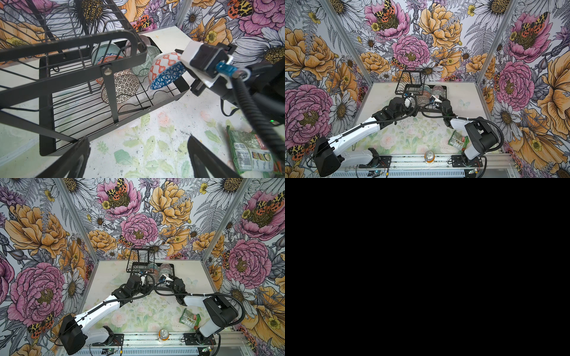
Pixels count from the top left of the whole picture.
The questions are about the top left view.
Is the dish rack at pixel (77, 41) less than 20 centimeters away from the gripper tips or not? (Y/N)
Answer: Y
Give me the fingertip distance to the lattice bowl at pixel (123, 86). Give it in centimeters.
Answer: About 26.3 centimeters.
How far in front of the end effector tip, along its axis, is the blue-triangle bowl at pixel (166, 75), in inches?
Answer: 6.4 inches more.
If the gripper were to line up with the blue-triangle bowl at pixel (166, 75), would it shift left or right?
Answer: My answer: right.
